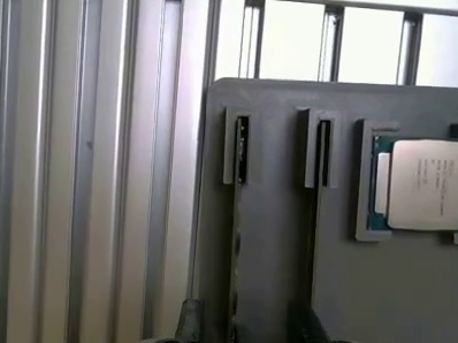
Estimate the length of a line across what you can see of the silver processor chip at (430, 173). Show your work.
Actual size ≈ 4.1 cm
Endpoints: (427, 229), (432, 141)
Size in pixels = √((432 - 427)² + (229 - 141)²) = 88 px
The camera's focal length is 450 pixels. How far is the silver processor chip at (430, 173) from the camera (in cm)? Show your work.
Depth = focal length · actual size / size in pixels = 450 · 4.1 / 88 = 21.0 cm
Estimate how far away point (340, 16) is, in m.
0.227
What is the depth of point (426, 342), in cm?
23.1
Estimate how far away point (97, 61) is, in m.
0.231
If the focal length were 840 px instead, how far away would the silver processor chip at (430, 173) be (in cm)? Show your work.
Depth = focal length · actual size / size in pixels = 840 · 4.1 / 88 = 39.1 cm
